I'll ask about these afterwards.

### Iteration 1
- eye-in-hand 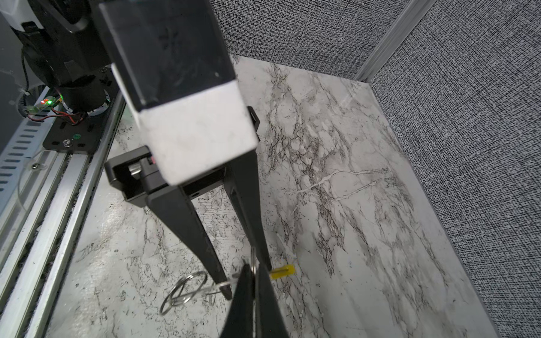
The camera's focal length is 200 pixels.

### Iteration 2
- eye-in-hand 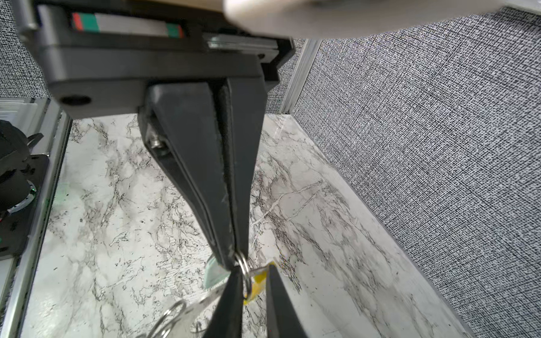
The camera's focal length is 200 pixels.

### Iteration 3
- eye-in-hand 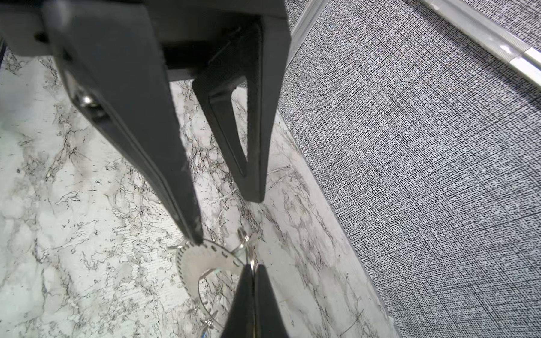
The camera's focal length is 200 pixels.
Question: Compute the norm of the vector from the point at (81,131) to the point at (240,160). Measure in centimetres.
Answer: 40.9

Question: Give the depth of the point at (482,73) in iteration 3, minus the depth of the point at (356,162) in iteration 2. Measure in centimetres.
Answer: -24.3

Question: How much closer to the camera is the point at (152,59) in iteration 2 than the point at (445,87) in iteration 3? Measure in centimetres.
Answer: 40.8

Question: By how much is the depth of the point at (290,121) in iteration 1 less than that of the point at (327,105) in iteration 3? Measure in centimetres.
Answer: 17.0

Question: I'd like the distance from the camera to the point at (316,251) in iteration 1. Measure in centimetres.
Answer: 37.2

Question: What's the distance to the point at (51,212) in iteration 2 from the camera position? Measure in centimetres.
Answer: 32.6

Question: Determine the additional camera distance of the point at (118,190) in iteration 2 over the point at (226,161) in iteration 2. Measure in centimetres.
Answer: 30.3

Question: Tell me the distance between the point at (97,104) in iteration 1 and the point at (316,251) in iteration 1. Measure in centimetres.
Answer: 46.3

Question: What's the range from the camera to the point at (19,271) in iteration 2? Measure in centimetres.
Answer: 26.7

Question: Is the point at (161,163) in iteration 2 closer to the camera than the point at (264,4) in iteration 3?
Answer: No

